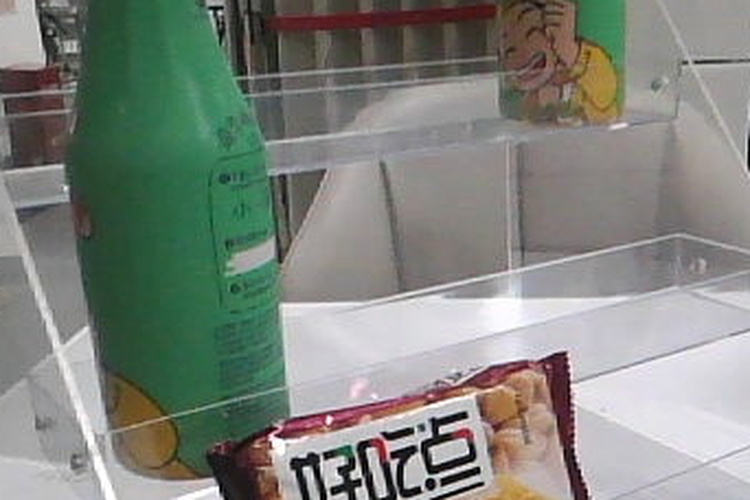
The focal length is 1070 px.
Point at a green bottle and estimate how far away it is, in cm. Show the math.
Position in the image: (167, 158)
Edges: (71, 201), (266, 174)
Size in pixels = √((266 - 71)² + (201 - 174)²) = 197 px
Actual size ≈ 6.3 cm
Distance = focal length · actual size / size in pixels = 1070 · 6.3 / 197 = 34.2 cm
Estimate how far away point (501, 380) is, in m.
0.401
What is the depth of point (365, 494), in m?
0.361
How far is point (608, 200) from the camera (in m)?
1.100
